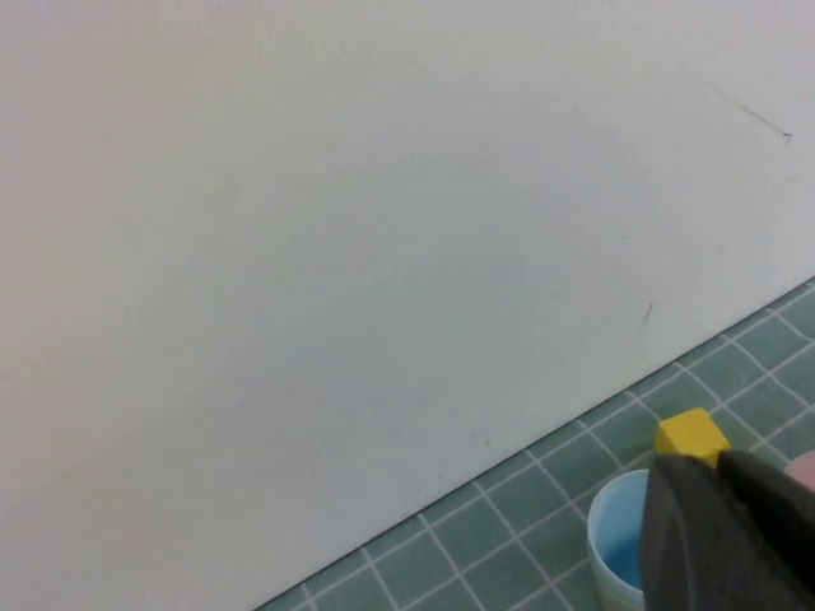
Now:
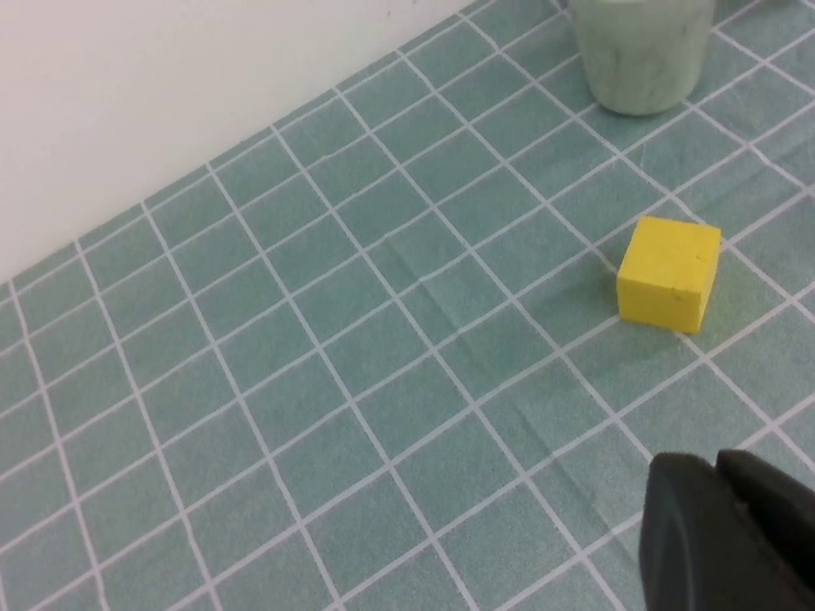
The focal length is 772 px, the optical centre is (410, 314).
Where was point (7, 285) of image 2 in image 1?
out of view
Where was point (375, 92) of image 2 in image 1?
[409, 555]
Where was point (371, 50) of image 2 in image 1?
[406, 510]
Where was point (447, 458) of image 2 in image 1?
out of view
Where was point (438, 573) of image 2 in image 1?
out of view
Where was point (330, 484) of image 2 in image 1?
out of view
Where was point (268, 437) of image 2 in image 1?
out of view
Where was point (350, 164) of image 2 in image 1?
out of view
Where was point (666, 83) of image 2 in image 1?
out of view
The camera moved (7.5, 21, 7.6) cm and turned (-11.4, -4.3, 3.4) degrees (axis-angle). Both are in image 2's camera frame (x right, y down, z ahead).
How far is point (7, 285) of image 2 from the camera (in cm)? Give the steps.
In image 1: out of view, so can't triangulate
Estimated depth: about 51.0 cm
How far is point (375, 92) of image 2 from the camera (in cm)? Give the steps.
In image 1: (409, 555)
Lens distortion: small
With the camera's turn undone = (409, 555) rotated by (11.4, 4.3, -3.4) degrees = (475, 393)
Parallax in y = 393 - 92 = 301 px
Pixels from centre = 393 - 314 = 79 px
Depth = (focal length * move down - pixels from centre * move ahead) / parallax = (772 * 21 - 79 * 7.6) / 301 = (16212 - 600.4) / 301 = 15611.6 / 301 = 51.9 cm
